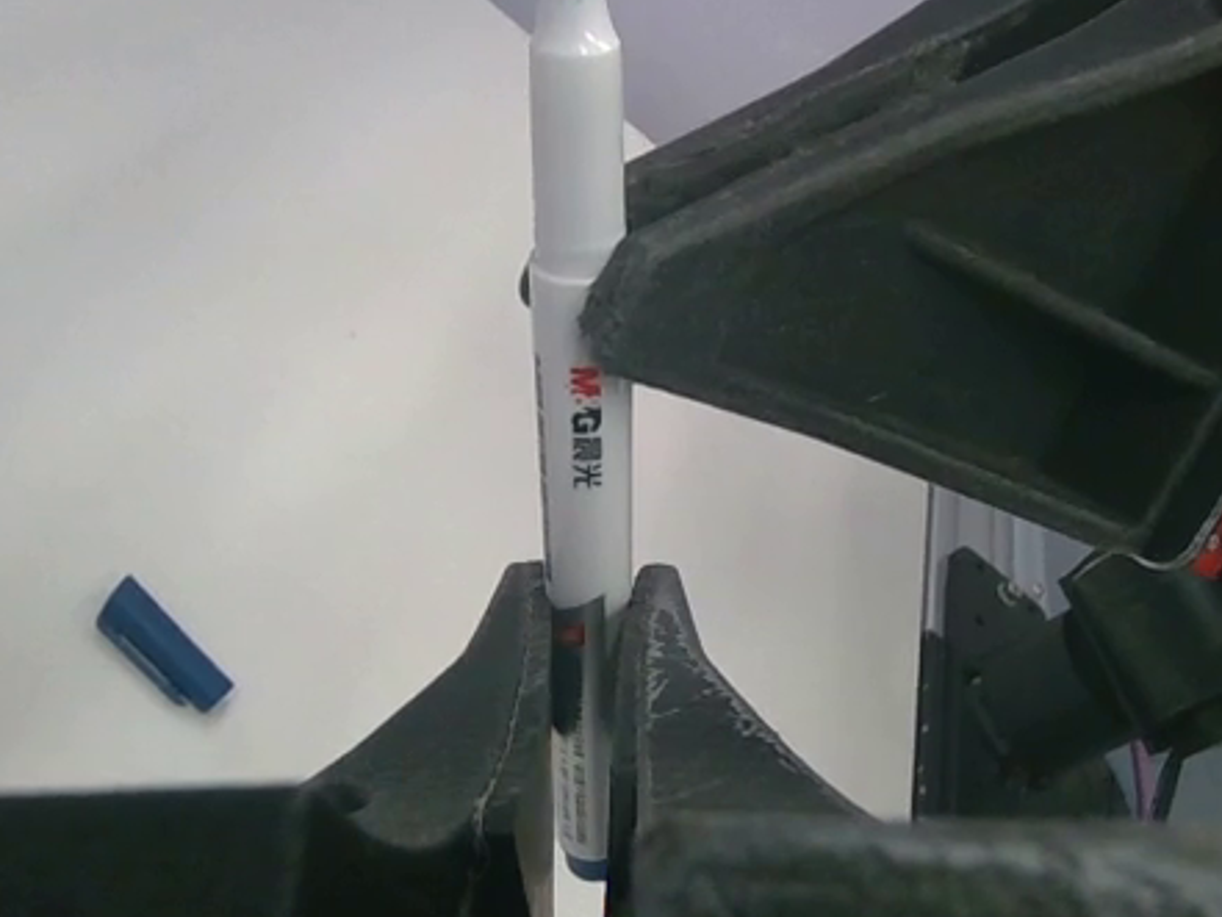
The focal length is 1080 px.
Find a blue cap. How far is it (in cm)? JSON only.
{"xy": [131, 619], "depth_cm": 28.3}
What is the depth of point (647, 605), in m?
0.132
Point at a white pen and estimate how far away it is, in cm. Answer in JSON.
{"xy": [580, 405], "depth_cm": 11.0}
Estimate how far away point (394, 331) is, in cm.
42.1
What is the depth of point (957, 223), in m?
0.116
